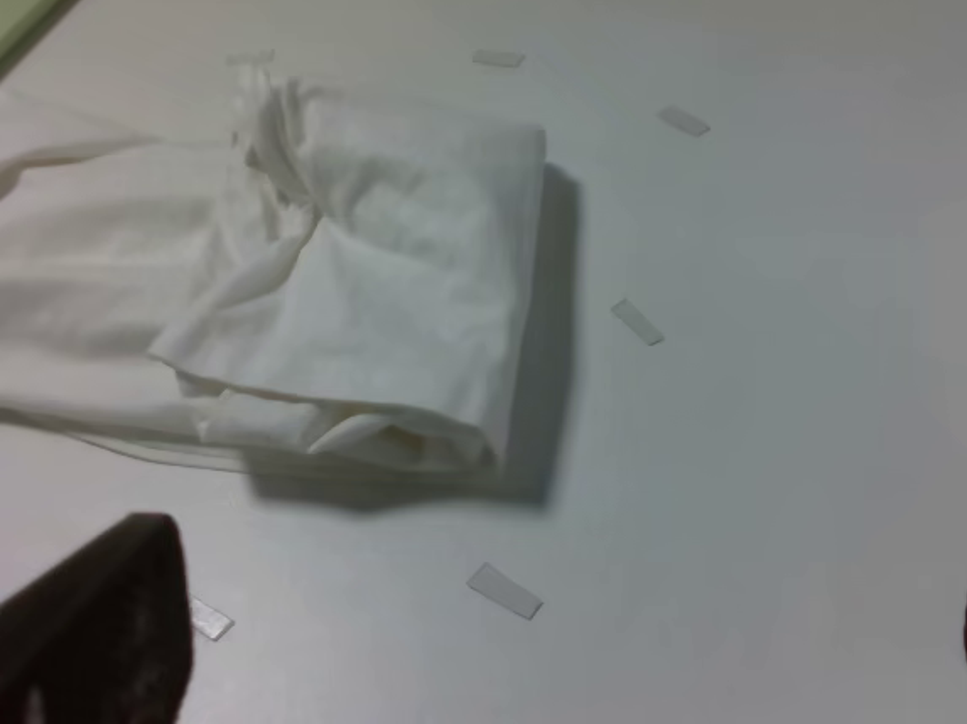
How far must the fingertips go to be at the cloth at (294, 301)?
About 0.348 meters

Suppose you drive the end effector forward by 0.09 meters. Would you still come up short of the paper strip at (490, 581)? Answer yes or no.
Yes

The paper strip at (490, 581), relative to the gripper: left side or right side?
Left

